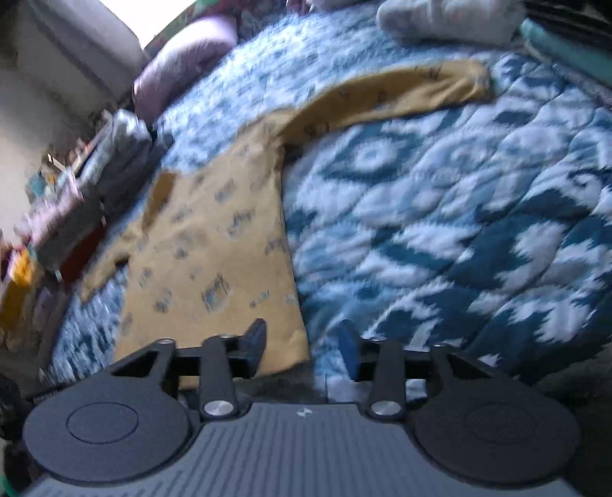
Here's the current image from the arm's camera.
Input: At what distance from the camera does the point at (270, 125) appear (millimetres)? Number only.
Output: 330
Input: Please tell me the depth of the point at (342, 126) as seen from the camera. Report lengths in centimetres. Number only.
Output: 26.6
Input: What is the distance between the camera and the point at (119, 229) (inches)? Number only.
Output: 20.6
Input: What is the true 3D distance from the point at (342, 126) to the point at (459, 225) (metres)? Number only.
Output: 0.169
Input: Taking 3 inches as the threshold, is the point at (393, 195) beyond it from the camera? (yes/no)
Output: yes
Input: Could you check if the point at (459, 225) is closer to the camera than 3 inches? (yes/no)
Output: no
